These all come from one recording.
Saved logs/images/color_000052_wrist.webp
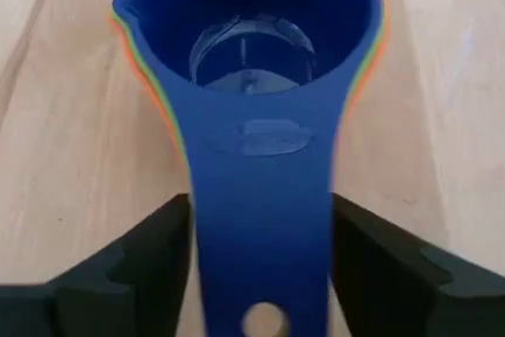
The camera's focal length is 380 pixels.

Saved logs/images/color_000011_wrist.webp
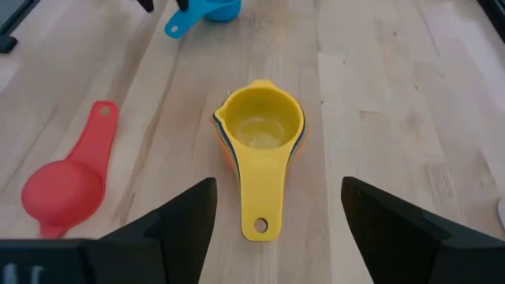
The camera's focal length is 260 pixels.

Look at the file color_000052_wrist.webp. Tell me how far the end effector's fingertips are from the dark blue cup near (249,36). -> 7.5 cm
